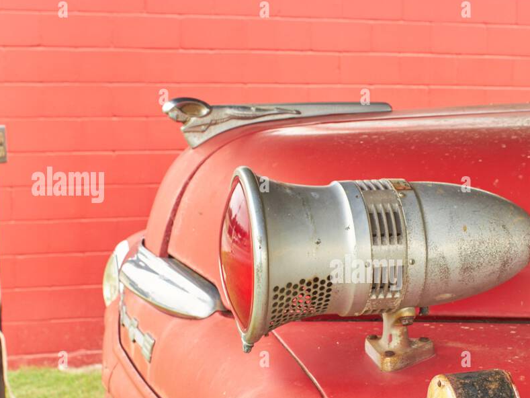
Q1. Is the siren mounting bracket more than 0.6 feet wide, edge to edge? Format: JSON
A1. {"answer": false}

Q2. Actual length of the red siren lens, please. Give it in feet. Format: JSON
A2. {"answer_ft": 0.5}

Q3. Camera distance of the red siren lens in feet? Format: JSON
A3. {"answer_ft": 4.6}

